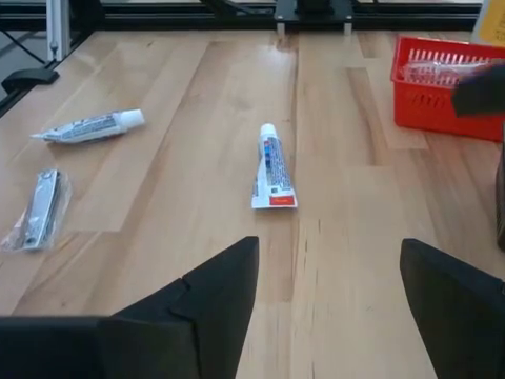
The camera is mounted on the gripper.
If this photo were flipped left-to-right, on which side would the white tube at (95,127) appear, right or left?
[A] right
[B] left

A

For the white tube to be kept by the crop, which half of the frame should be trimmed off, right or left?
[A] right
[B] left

A

